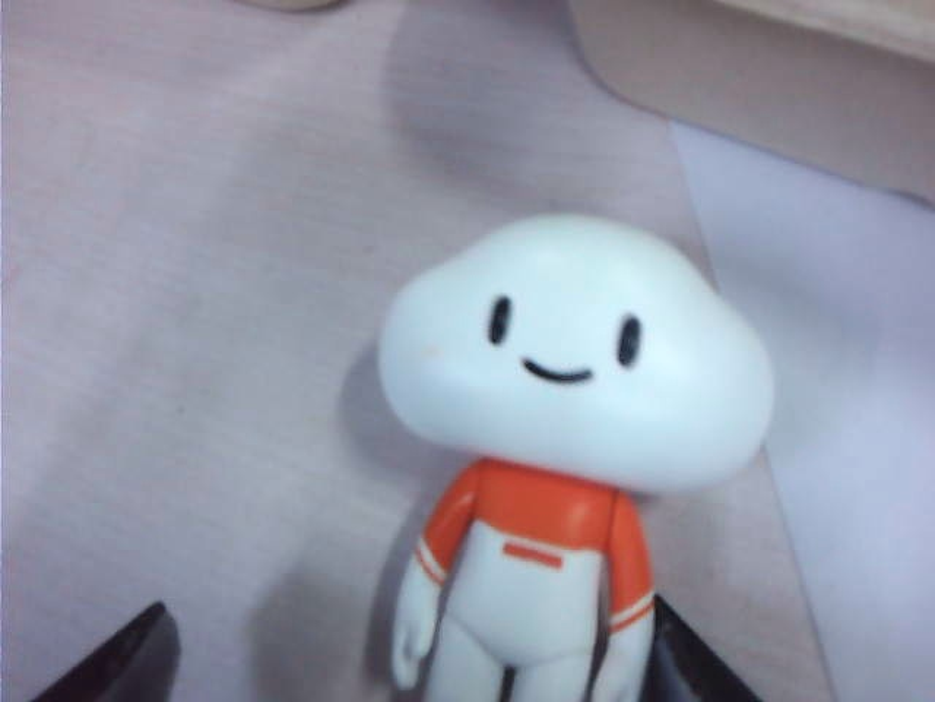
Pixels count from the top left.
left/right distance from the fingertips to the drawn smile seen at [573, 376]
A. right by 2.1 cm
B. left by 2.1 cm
A
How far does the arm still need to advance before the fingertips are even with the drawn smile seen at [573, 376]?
0.8 cm
